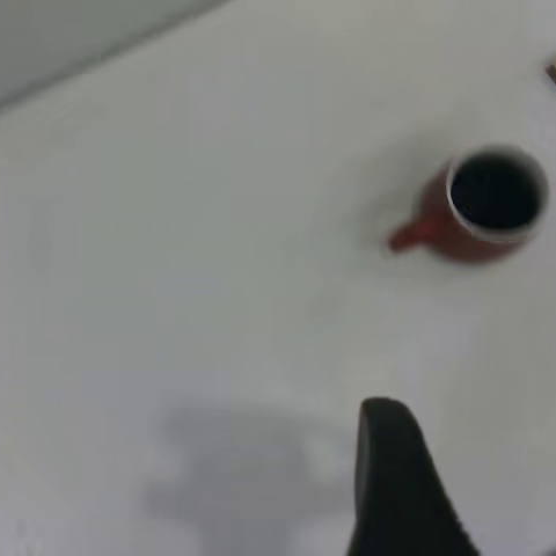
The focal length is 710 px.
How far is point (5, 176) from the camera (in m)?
0.662
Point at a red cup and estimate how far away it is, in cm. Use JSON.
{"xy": [483, 207], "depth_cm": 58.5}
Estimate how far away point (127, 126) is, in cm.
66.2
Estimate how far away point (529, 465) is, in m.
0.591
